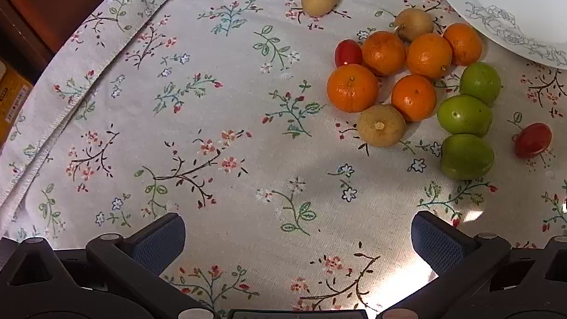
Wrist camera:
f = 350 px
**Suppose the brown fruit located at column 380, row 126 gets towed away from the cherry tomato located at column 536, row 136. Which side of the brown fruit located at column 380, row 126 is at the back, right or left?**
Right.

**Viewing this photo the right way up, on which side of the small red tomato located at column 346, row 52 does the cherry tomato located at column 536, row 136 appear: right or left?**
Right.

**Before grasping, the arm should get the floral cloth located at column 185, row 98 into the image centre. Should the camera yaw right or left?**
Left.

**Which way should the camera pan to bring the brown fruit located at column 380, row 126 to the centre of the view, right or left?**
Right.

